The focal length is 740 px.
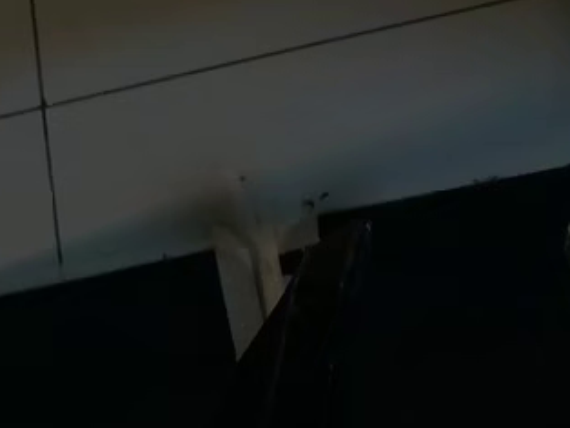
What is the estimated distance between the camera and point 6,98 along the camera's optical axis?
83.3 cm

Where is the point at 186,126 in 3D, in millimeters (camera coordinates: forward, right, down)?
(769, -98, -90)

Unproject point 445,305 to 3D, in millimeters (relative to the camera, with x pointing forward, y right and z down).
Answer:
(667, 146, 84)

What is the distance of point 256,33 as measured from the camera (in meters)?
0.78

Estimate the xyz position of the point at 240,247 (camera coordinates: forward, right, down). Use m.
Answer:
(0.725, -0.040, 0.031)

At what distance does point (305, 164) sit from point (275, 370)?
0.65 m

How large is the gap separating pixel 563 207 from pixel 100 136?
468 millimetres

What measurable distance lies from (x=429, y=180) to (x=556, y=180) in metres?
0.12

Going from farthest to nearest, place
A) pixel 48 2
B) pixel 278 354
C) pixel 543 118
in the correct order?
1. pixel 48 2
2. pixel 543 118
3. pixel 278 354

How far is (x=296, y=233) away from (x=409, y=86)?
7.16 inches

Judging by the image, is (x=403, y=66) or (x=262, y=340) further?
(x=403, y=66)

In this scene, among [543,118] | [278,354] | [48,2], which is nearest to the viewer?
[278,354]

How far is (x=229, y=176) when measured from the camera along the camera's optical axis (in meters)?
0.74

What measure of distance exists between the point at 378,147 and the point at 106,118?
0.29 metres

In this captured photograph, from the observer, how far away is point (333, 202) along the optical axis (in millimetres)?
711

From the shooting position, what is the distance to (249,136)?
74.8cm

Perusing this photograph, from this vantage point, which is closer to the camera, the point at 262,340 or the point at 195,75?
the point at 262,340

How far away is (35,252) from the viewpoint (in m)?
0.78

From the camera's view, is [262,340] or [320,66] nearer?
[262,340]

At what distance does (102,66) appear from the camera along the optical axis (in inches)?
31.92

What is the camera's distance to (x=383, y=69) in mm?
730

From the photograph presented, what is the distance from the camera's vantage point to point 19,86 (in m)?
0.83

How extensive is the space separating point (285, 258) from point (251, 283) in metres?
0.04
